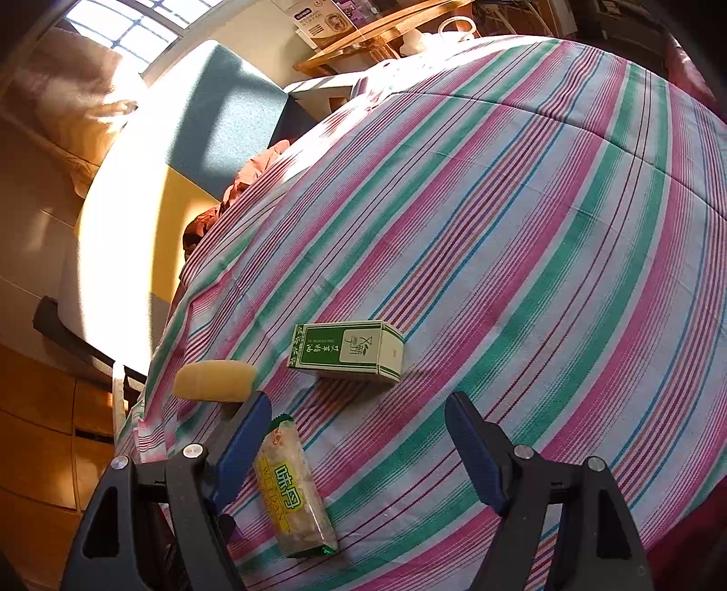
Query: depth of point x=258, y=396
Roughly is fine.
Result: 4 inches
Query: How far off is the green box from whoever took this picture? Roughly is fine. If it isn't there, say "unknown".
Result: 6 inches
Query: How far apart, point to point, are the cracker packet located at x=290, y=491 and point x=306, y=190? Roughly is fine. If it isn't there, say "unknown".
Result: 12 inches
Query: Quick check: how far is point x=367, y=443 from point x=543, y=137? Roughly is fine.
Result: 11 inches
